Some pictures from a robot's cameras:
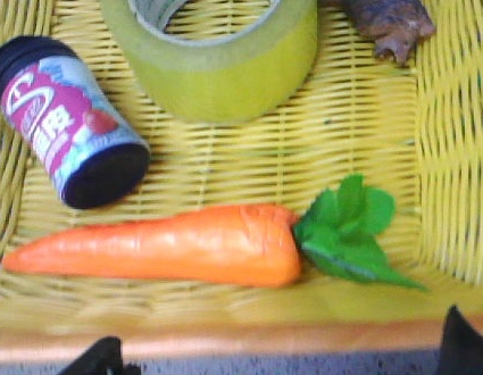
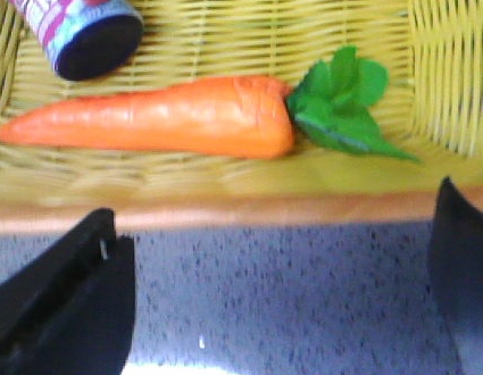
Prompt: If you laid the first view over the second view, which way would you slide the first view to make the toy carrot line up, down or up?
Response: Up.

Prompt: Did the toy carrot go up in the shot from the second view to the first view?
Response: No.

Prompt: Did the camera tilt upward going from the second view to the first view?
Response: Yes.

